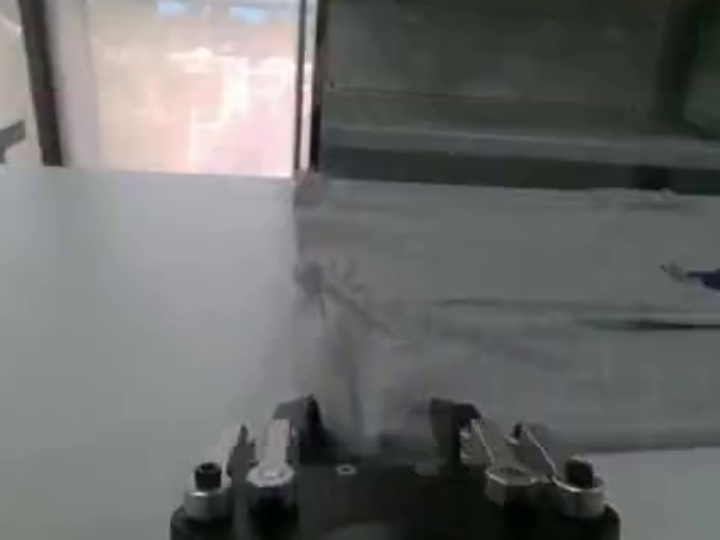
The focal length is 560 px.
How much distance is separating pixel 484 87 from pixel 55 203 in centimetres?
121.8

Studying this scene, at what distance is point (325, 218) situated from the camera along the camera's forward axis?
1.397ft

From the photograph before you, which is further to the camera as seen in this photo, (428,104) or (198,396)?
(428,104)

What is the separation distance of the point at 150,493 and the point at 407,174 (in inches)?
52.18

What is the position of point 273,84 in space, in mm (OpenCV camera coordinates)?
(-240, -509, 1538)

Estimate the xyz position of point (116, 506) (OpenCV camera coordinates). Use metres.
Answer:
(-0.078, 0.076, 0.176)

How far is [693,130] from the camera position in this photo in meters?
1.375

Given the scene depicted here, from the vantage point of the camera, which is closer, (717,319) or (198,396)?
(198,396)

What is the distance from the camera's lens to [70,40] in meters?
1.467

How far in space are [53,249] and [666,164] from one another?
1.157 m

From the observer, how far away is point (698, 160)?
3.808 ft

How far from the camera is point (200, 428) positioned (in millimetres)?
213

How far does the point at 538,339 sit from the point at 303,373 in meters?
0.126

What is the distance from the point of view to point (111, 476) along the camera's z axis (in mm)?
187

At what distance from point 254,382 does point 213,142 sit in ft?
4.819

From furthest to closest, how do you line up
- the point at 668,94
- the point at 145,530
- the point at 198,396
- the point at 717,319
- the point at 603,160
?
the point at 668,94, the point at 603,160, the point at 717,319, the point at 198,396, the point at 145,530

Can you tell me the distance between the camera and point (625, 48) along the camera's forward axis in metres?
1.417

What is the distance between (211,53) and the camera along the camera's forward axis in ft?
4.927

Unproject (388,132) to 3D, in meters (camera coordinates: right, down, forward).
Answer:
(0.052, -0.255, 1.045)

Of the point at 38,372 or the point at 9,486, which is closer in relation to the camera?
the point at 9,486

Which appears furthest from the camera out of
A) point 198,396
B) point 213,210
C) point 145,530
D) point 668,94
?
point 668,94

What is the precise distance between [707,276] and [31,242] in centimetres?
45.1

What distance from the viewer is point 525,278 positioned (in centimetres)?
36.4
